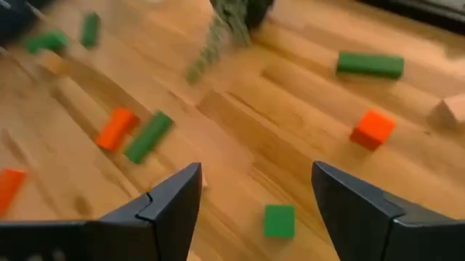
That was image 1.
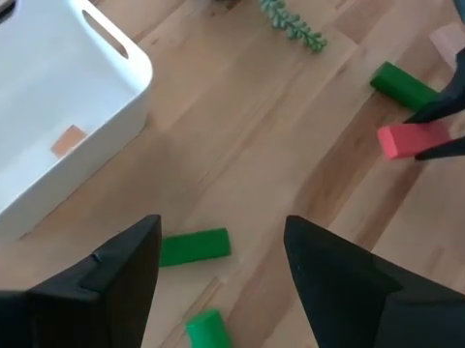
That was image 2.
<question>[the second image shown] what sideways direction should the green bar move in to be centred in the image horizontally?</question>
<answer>left</answer>
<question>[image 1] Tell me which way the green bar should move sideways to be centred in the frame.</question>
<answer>right</answer>
